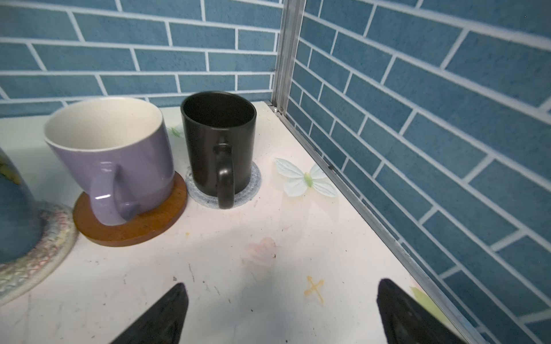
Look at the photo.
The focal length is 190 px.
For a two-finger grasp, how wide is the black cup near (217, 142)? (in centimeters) 7.5 centimeters.
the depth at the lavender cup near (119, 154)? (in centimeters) 15.9 centimeters.
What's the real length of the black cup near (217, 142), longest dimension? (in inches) 5.3 inches.
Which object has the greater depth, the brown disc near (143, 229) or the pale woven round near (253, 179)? The pale woven round.
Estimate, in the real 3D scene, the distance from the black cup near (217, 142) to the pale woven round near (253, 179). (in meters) 0.101 meters.
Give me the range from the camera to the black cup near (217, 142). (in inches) 7.9 inches.
